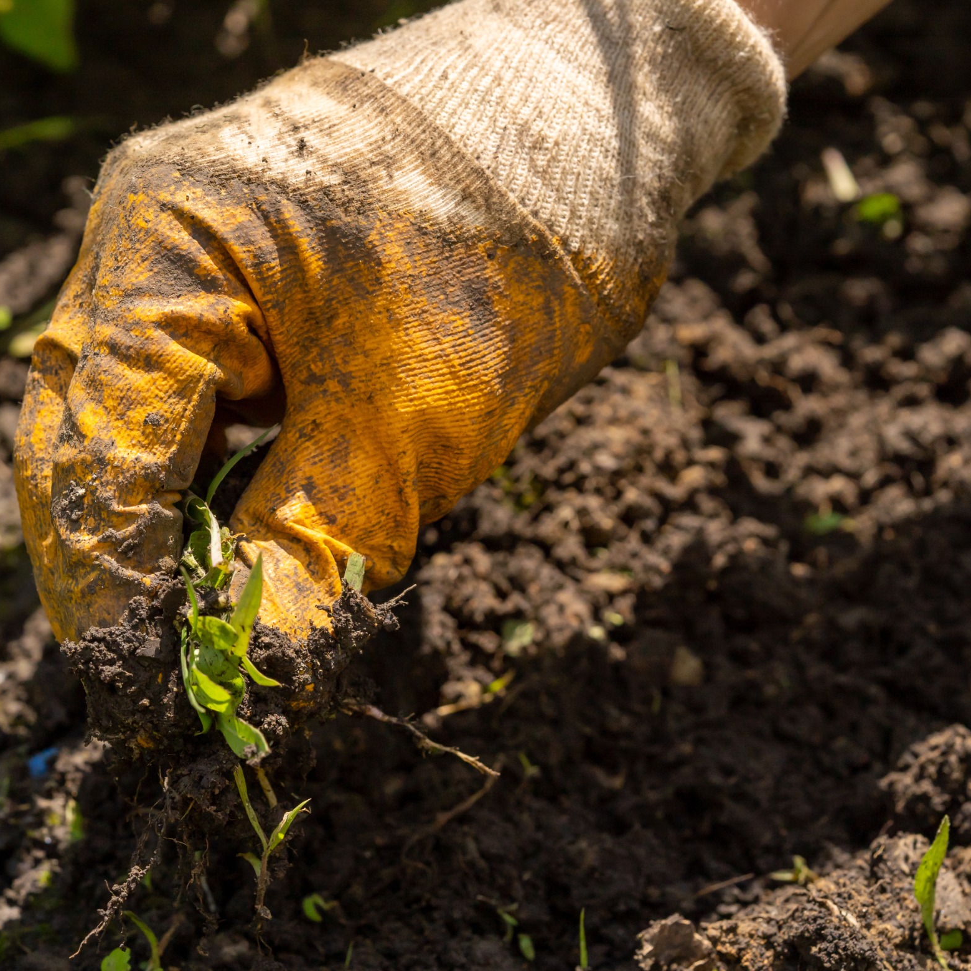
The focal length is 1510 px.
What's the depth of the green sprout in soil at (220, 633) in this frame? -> Roughly 29.2 cm
